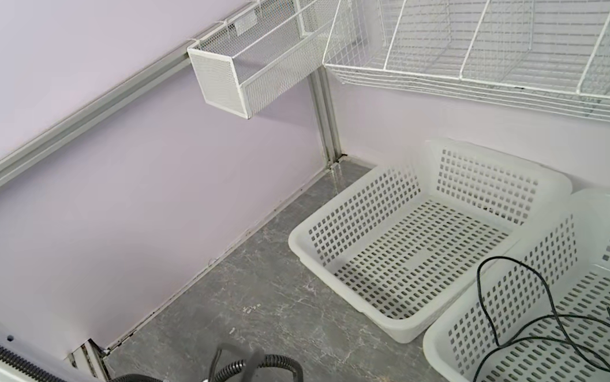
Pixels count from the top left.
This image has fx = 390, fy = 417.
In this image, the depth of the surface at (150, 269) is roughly 0.780 m.
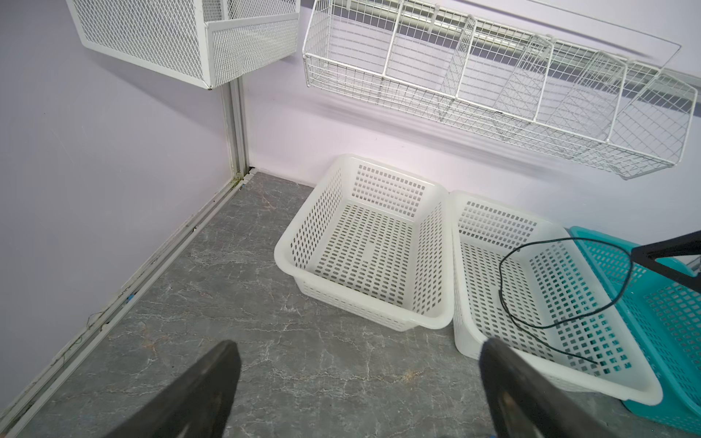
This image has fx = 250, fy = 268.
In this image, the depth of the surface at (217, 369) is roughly 0.082 m.
